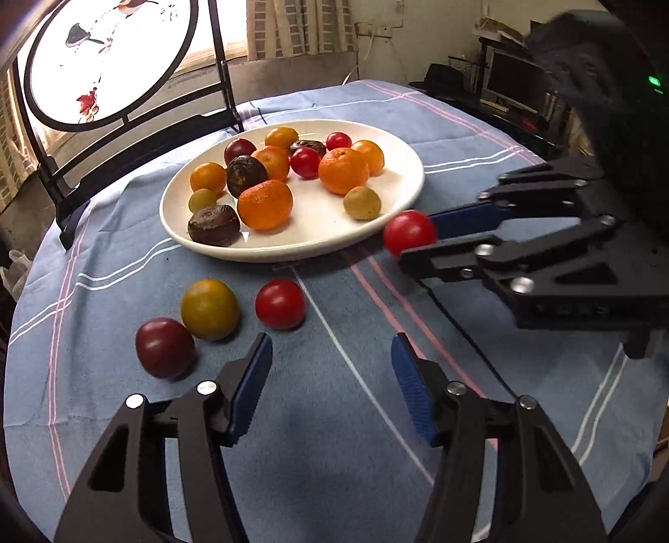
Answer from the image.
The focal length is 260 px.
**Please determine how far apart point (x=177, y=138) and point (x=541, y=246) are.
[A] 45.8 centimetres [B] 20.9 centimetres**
[A] 45.8 centimetres

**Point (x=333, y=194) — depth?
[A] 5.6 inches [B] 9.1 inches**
[B] 9.1 inches

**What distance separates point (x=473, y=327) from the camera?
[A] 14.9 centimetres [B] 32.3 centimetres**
[A] 14.9 centimetres

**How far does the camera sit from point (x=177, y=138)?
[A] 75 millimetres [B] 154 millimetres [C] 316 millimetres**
[C] 316 millimetres

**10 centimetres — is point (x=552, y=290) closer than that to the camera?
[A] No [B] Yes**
[B] Yes

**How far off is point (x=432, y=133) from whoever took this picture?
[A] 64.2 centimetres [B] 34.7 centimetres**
[B] 34.7 centimetres

